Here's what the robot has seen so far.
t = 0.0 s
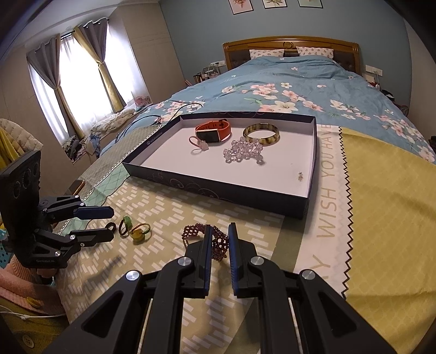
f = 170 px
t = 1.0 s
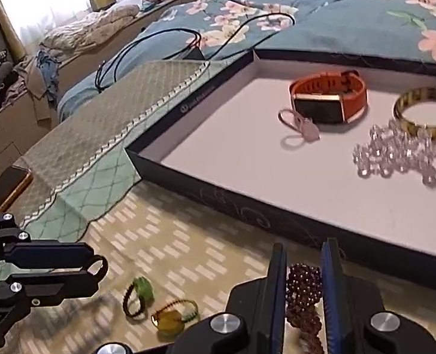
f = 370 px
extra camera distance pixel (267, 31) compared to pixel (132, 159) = 51 centimeters
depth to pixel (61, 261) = 22 centimeters
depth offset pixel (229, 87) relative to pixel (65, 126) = -11 centimeters
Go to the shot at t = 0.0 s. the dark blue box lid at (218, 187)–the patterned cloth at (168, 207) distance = 7 centimeters
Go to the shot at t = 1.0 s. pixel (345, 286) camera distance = 9 centimeters
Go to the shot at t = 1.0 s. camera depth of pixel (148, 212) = 29 centimeters
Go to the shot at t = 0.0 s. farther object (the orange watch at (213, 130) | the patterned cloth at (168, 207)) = The orange watch
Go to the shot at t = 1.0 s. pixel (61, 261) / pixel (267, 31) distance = 75 centimeters
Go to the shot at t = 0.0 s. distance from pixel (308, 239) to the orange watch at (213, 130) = 22 centimeters
